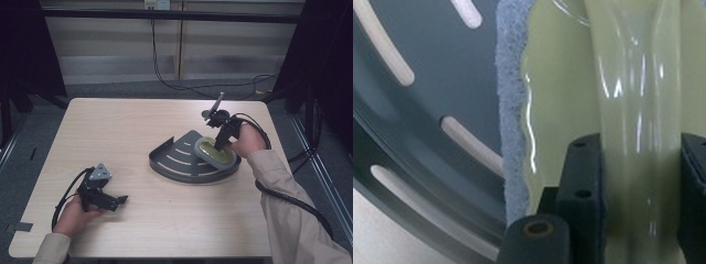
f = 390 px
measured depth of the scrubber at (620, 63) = 8.9 cm
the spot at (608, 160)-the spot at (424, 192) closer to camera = the spot at (608, 160)
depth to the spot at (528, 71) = 10.9 cm
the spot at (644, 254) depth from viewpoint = 9.1 cm
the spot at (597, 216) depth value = 7.4 cm
